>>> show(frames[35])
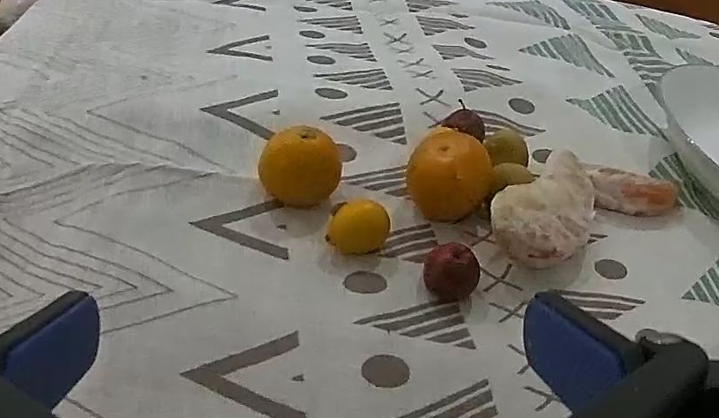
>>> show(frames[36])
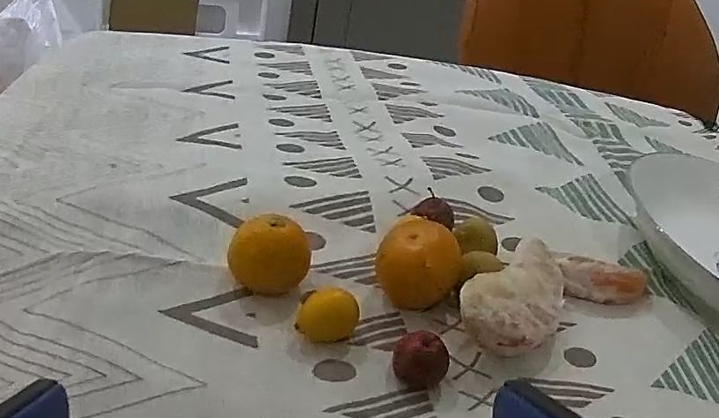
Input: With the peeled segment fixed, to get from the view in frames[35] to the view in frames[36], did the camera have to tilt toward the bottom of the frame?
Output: No
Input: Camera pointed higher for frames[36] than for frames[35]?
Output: Yes
